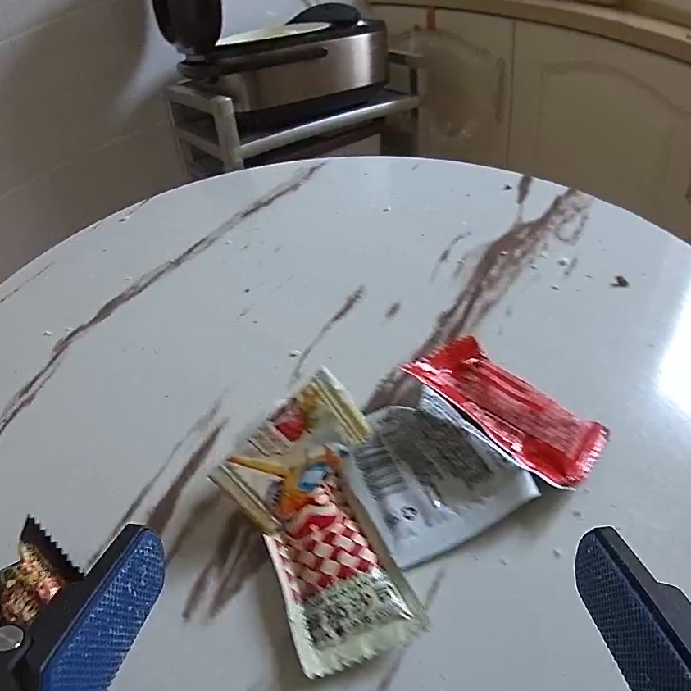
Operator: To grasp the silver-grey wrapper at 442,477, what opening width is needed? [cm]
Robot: 4.6 centimeters.
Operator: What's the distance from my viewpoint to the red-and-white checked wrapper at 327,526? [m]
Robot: 0.161 meters.
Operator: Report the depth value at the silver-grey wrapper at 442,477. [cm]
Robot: 16.7 centimeters.
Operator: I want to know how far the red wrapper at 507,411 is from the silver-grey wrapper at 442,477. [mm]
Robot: 37 millimeters.
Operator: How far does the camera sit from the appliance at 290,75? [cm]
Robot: 70.4 centimeters.
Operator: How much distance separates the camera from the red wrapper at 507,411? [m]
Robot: 0.181 meters.
